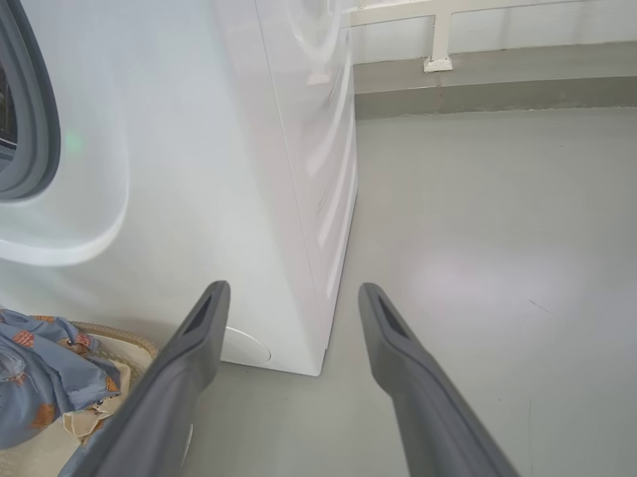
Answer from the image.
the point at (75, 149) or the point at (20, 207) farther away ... point at (20, 207)
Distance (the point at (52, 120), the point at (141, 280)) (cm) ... 16
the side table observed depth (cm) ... can't see any side table
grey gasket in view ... yes
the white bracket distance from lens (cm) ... 89
